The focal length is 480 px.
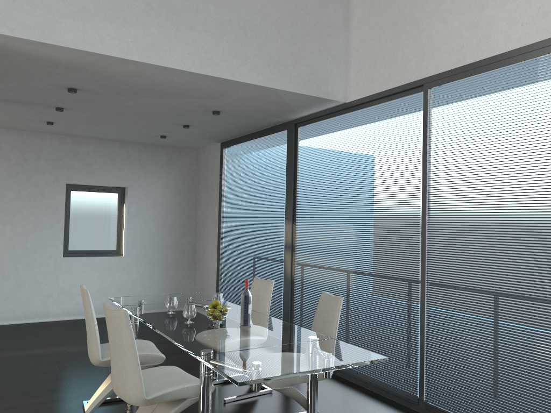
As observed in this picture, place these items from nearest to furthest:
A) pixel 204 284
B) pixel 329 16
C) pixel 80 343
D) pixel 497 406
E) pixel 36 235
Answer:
1. pixel 497 406
2. pixel 329 16
3. pixel 80 343
4. pixel 36 235
5. pixel 204 284

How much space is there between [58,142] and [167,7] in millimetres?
3956

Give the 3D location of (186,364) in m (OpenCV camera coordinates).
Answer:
(-0.92, 1.63, 4.93)

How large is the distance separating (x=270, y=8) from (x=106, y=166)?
13.4ft

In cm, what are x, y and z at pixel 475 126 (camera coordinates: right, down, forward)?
(146, -59, 348)

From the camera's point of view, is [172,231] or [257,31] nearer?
[257,31]

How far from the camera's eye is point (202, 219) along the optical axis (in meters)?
7.80

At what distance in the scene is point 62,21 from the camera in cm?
341

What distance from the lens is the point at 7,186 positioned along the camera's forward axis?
6.62 m

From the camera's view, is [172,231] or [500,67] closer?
[500,67]

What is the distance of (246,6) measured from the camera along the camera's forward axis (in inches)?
165

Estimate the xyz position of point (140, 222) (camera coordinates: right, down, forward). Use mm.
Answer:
(-2135, 251, 7559)

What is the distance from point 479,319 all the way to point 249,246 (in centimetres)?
352

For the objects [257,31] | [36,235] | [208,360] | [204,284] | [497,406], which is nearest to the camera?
[208,360]

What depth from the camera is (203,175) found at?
7840mm

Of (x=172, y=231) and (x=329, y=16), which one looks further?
(x=172, y=231)

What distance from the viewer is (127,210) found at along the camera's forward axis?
7.46 m

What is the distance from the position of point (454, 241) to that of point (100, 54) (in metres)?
3.00

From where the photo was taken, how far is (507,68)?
3.28 m

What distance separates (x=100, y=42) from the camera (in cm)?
354

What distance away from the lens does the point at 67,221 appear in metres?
7.19

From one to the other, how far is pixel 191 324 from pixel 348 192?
210 cm

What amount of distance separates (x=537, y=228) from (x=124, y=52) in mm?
3170
